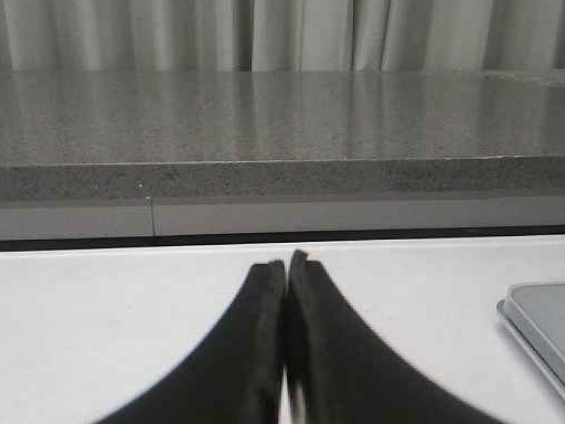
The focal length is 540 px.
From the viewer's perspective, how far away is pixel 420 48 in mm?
1189

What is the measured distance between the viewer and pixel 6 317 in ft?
1.529

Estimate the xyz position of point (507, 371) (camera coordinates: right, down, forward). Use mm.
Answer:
(165, 116, 409)

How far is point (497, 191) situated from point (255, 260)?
10.80 inches

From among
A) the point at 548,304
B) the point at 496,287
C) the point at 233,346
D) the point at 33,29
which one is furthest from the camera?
the point at 33,29

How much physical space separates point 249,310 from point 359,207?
501mm

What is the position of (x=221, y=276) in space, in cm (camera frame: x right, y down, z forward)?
(-5.9, 6.2, 53.0)

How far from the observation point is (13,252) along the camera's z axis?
0.571 m

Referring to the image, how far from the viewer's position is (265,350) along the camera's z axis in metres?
0.085

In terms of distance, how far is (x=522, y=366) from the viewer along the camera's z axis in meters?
0.413

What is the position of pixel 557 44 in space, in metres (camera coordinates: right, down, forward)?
(0.605, -0.367, 1.172)

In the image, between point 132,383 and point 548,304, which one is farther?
point 548,304

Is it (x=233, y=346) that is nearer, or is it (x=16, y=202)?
(x=233, y=346)

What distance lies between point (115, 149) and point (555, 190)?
48.3 centimetres

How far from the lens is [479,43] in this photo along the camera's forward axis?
3.815 ft

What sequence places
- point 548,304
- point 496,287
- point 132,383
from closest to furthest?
1. point 132,383
2. point 548,304
3. point 496,287

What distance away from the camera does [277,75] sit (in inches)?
42.27

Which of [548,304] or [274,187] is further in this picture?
[274,187]

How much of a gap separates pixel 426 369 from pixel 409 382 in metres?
0.363

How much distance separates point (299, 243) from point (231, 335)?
506mm

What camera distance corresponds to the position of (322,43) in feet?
3.712

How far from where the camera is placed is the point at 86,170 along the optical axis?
0.545 metres

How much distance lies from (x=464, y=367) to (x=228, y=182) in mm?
282
